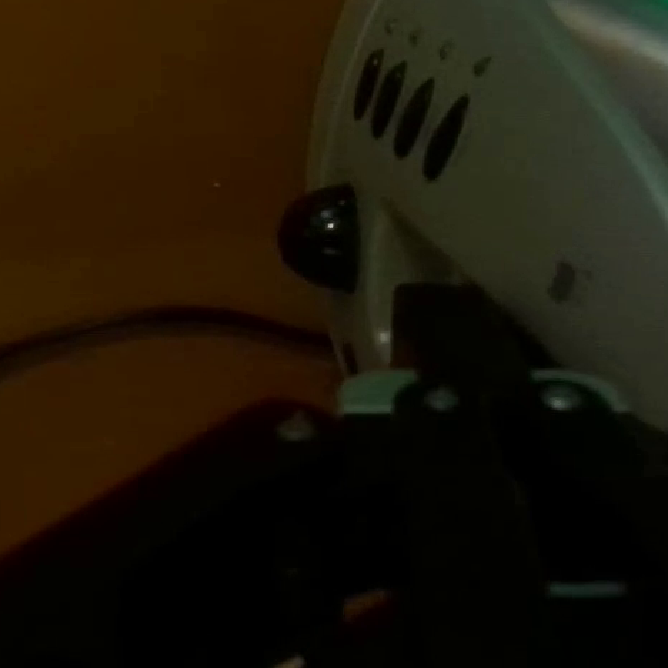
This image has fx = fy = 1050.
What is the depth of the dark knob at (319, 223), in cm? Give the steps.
True size ≈ 2.1 cm
Edge pixels: (319, 190), (319, 284)
Size in pixels = 284 - 190 = 94 px
Depth = focal length · true size / size in pixels = 1050 · 2.1 / 94 = 23.5 cm
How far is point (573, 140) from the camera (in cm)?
16.2
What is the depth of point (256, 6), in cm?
28.2
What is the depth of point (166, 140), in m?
0.293
